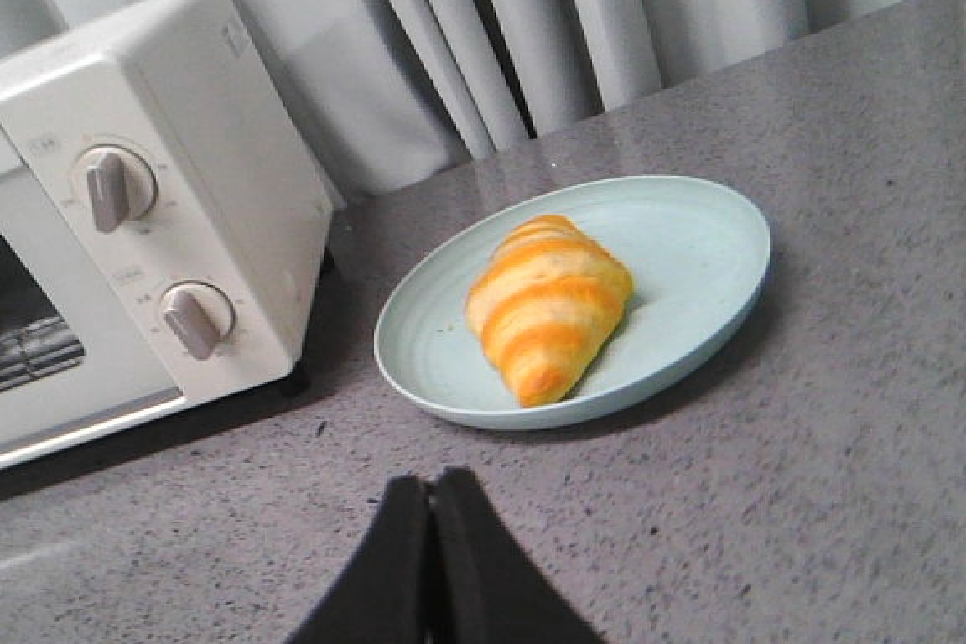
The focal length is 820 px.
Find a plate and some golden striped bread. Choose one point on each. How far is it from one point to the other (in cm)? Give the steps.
Plate: at (691, 240), depth ≈ 42.8 cm
Golden striped bread: at (550, 296), depth ≈ 37.2 cm
Difference in the image plane ≈ 8.6 cm
Depth difference = 42.8 - 37.2 = 5.6 cm
Total distance = √(difference in the image plane² + depth difference²) = √(8.6² + 5.6²) = 10.3 cm
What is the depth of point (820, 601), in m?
0.25
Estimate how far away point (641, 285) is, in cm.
41.7
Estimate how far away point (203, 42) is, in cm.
44.4
